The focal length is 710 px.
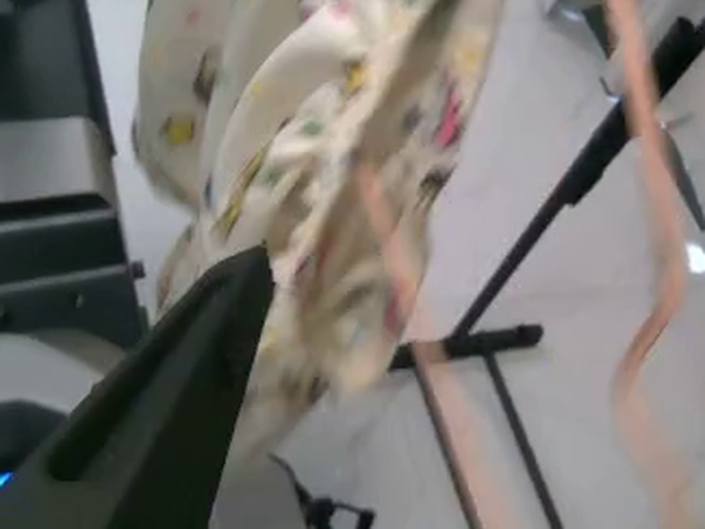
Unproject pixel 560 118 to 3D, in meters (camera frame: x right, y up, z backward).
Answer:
(0.540, 0.380, -1.769)

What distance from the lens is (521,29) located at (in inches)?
76.06

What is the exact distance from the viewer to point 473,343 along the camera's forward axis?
1.29 m

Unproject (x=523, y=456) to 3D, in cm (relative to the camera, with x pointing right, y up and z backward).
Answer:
(30.5, -34.3, -121.1)

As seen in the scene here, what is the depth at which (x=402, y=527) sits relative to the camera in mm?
1097

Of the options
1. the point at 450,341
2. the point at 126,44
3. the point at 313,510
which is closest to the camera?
the point at 313,510

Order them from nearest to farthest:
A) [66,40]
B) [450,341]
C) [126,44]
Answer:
[66,40] → [450,341] → [126,44]

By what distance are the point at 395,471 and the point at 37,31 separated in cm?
88.6

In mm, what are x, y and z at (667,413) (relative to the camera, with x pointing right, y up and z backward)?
(639, -304, -1339)

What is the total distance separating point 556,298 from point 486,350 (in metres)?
0.24

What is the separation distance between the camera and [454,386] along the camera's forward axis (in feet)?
4.15

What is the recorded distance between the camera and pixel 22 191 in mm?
383

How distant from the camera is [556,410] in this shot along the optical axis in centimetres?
128.6

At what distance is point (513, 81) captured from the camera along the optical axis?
1801 mm

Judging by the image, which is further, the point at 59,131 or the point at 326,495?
the point at 326,495

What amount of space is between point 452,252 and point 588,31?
100.4cm

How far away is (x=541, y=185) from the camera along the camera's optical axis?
161.7cm

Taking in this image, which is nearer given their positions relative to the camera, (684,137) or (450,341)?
(450,341)

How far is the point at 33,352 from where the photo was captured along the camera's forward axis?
35.5 cm

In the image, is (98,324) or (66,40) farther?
(66,40)

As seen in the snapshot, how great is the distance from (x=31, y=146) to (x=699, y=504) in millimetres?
1287

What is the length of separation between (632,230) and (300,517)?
1128 millimetres

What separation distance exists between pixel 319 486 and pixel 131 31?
997 millimetres
